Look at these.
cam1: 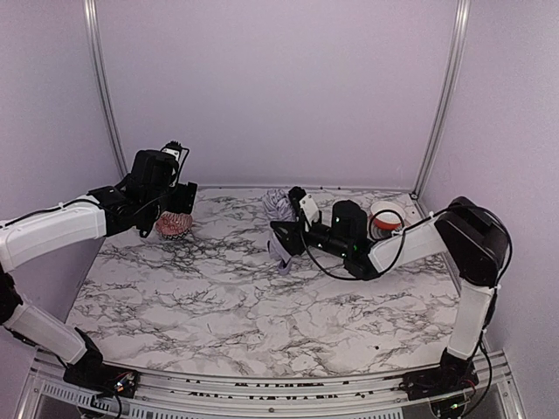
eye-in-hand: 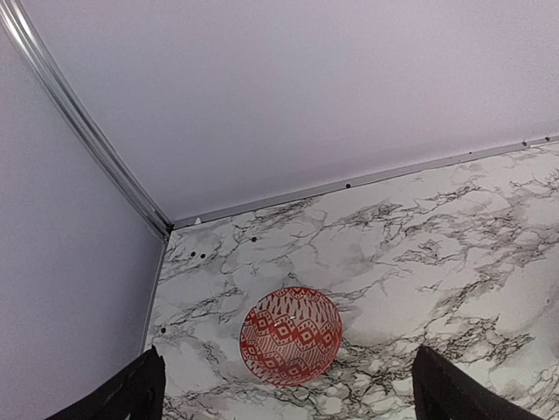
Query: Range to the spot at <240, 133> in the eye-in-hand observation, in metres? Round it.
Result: ~0.48 meters.
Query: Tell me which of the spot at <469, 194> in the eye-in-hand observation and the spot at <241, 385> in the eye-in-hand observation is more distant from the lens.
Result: The spot at <469, 194> in the eye-in-hand observation.
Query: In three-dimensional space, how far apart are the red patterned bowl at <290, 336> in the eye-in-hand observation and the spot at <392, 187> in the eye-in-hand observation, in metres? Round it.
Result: ~0.29 meters.
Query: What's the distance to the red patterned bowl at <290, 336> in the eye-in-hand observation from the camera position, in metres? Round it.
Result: ~0.35 meters.
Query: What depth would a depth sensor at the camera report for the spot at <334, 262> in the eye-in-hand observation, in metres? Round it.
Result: ~0.42 meters.
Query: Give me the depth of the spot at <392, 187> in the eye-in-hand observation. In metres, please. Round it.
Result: ~0.47 meters.
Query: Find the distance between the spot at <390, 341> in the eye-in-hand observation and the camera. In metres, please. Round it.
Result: ~0.32 meters.
